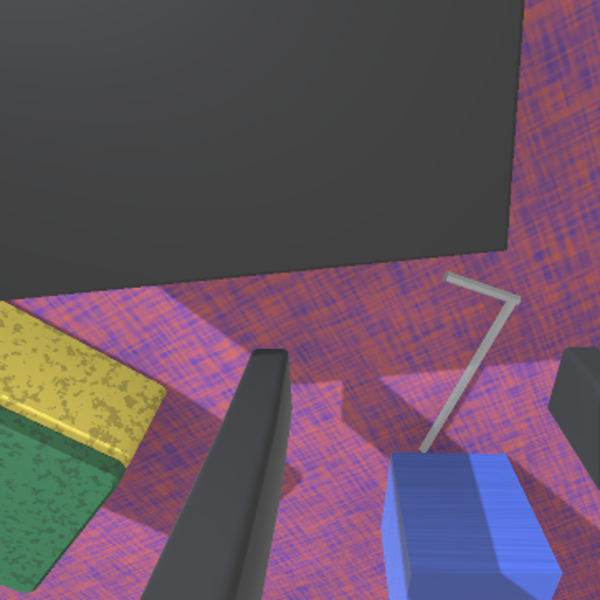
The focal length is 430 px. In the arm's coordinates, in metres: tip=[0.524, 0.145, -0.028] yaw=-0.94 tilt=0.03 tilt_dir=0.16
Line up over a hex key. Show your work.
Hex key: pixel (481, 349)
Spot straight below the gripper: (409, 338)
Error right in the image ≈ 0.022 m
Error up in the image ≈ -0.002 m
Image right, in the arm's axes = (cos(yaw), sin(yaw)) = (cos(-0.94), sin(-0.94)) = (0.590, -0.808)
Image up, in the arm's axes = (-sin(yaw), cos(yaw)) = (0.808, 0.590)
Move = error right · image right + error up · image up = 0.022 · (0.590, -0.808) + (-0.002) · (0.808, 0.590) = (0.011, -0.019) m
New position = tip + move = (0.524, 0.145) + (0.011, -0.019) = (0.535, 0.126) m
Length of the move = √(0.011² + (-0.019)²) = 0.022 m
Lined up already (within 0.02 m)? 0.022 ≥ 0.02, so no
